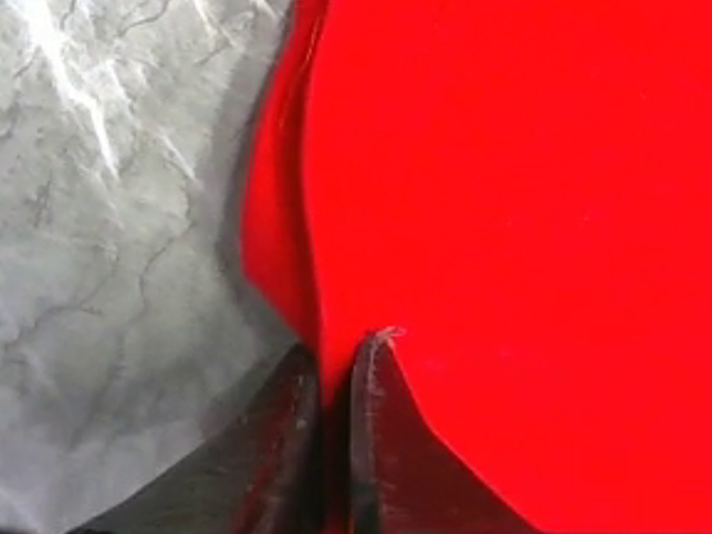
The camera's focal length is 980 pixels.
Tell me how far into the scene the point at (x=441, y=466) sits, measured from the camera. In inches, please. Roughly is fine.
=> 4 in
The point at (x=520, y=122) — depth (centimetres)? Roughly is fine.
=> 14 cm
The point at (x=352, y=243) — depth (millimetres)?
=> 144 mm
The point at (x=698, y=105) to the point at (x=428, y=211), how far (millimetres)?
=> 45 mm
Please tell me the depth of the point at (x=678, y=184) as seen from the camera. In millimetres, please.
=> 153 mm
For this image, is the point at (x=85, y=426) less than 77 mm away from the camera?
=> No
